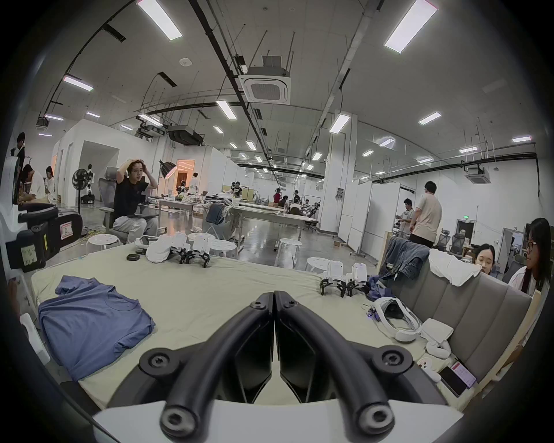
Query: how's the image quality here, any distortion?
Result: strong fisheye distortion with dark corners
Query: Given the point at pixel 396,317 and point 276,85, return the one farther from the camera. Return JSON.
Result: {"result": "point 276,85"}
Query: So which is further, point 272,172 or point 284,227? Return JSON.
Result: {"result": "point 272,172"}
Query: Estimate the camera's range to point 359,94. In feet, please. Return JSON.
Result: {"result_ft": 13.0}
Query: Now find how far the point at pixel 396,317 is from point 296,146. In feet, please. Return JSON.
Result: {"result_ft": 27.0}
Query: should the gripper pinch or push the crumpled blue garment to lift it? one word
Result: pinch
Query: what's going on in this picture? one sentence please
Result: a fisheye view from above a black gripper shows a bed-like surface with a blue garment and some devices on it, in a big white workspace with people standing and sitting around.
